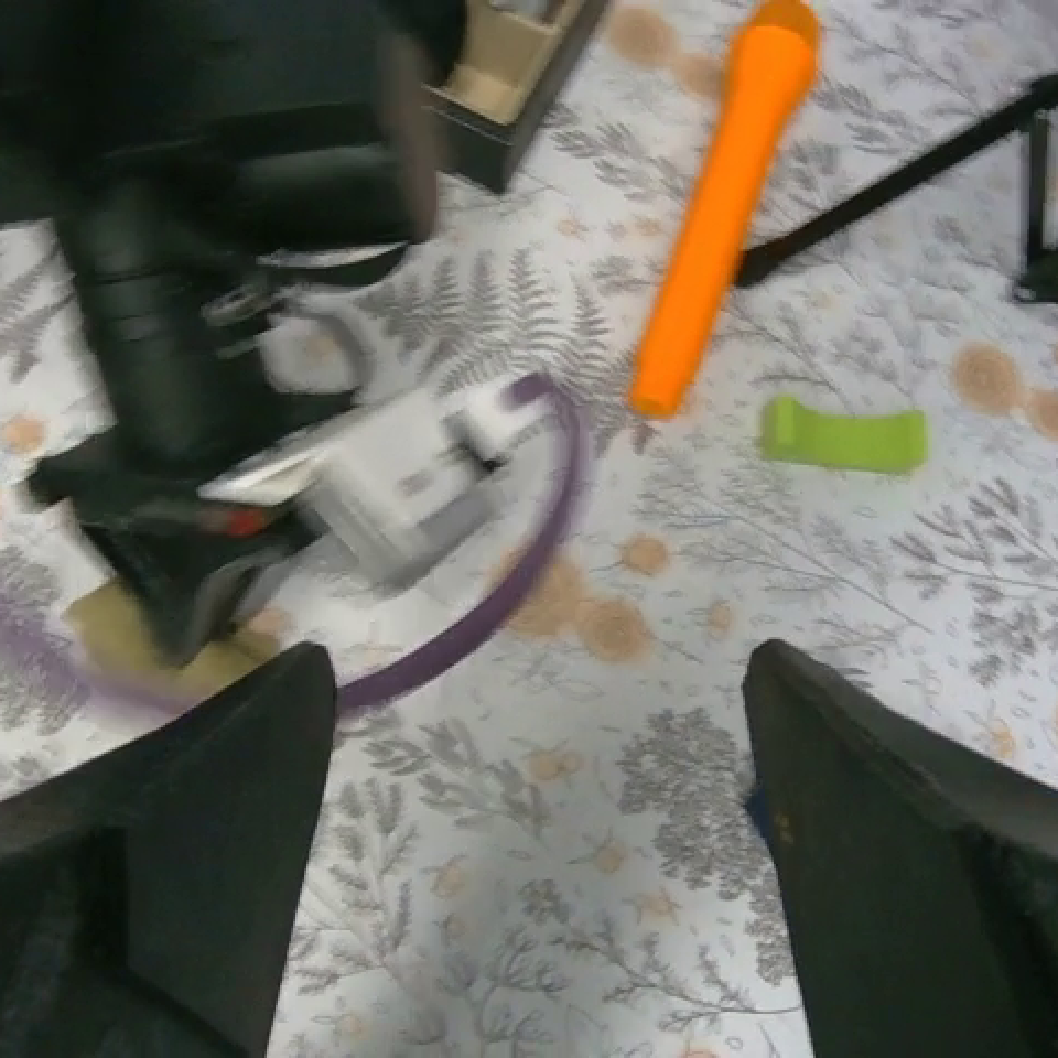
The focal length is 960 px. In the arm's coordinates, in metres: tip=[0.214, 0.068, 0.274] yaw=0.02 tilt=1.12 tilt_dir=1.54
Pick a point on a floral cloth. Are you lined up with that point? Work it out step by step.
Floral cloth: at (538, 915)
Going straight down, the gripper lands at: (474, 734)
Gap right in the picture ≈ 0.027 m
Gap up in the picture ≈ -0.076 m
Picture right, in the arm's axes = (cos(yaw), sin(yaw)) = (cos(0.02), sin(0.02)) = (1.000, 0.020)
Picture up, in the arm's axes = (-sin(yaw), cos(yaw)) = (-0.020, 1.000)
Move = gap right * picture right + gap up * picture up = 0.027 * (1.000, 0.020) + (-0.076) * (-0.020, 1.000) = (0.029, -0.075) m
Goal = tip + move = (0.214, 0.068) + (0.029, -0.075) = (0.243, -0.007) m
Length of the move = sqrt(0.029^2 + (-0.075)^2) = 0.080 m
Lined up (within 0.02 m)? 0.080 >= 0.02, so no
